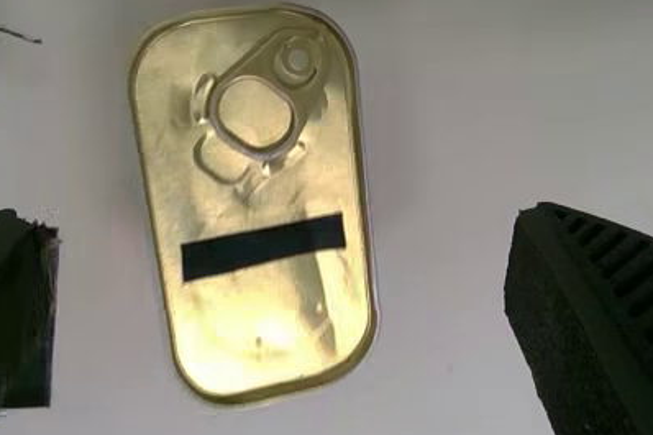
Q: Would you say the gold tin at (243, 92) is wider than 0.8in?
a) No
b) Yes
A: b
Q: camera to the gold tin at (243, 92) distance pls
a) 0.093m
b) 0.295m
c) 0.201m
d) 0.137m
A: d
